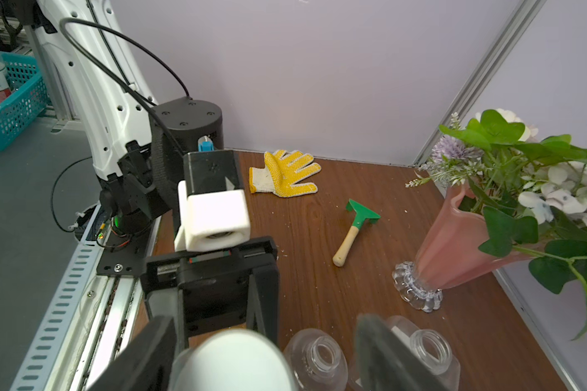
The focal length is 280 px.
the 3d offset from hand to the white round cap seen at [235, 381] in hand frame
Left 0.2 in, down 0.1 in, back 0.5 in
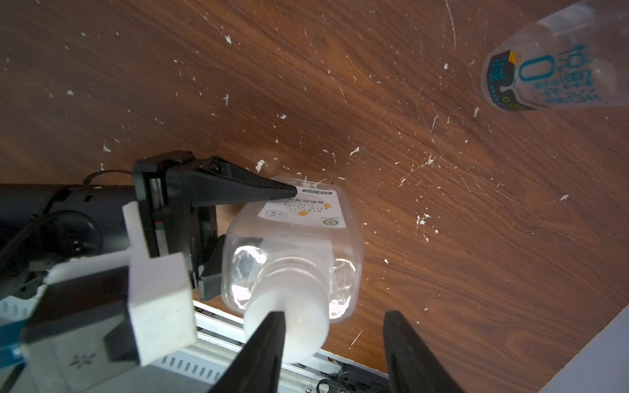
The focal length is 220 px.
the 3d offset from hand to the white cap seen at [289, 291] in hand frame
Left 0.7 in, up 0.2 in, forward 0.4 in
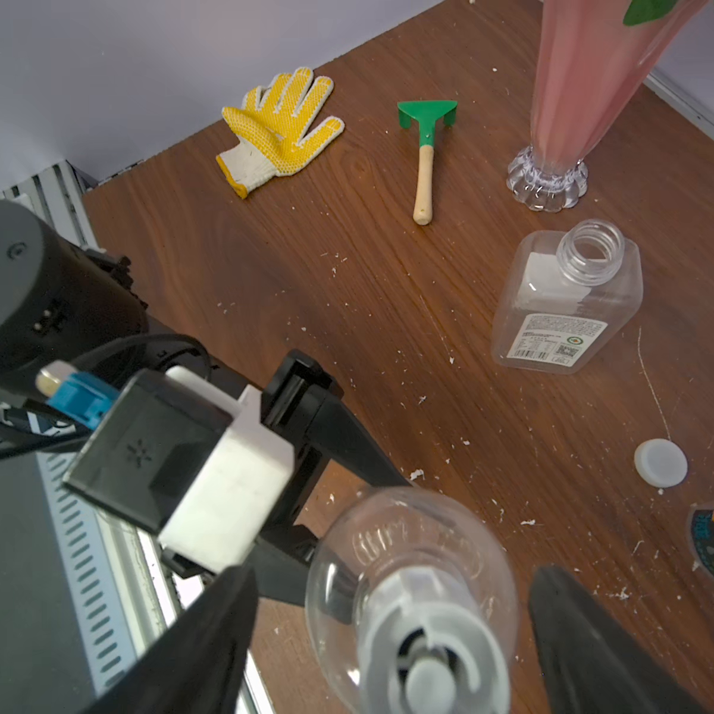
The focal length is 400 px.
the 3d offset from hand to the pink vase in hand frame
[a] left 6.8 in, up 5.8 in, forward 12.6 in
[b] right 6.8 in, up 5.8 in, forward 12.6 in
[c] left 6.8 in, down 5.8 in, forward 12.6 in
[d] right 6.8 in, down 5.8 in, forward 12.6 in
[b]
